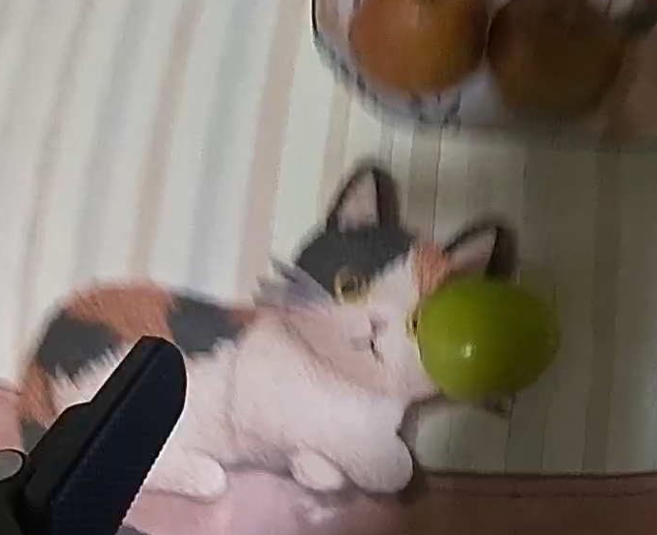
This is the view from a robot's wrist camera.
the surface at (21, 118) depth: 332 millimeters
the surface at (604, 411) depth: 260 millimeters
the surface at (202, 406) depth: 295 millimeters
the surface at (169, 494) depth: 295 millimeters
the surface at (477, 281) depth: 244 millimeters
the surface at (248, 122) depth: 302 millimeters
